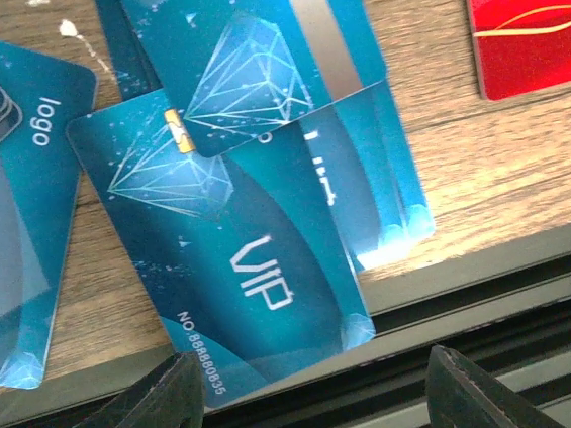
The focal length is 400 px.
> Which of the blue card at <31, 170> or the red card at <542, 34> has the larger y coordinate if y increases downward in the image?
the blue card
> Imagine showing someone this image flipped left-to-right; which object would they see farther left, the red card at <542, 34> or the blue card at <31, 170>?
the red card
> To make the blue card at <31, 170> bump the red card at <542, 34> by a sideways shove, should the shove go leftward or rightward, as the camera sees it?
rightward
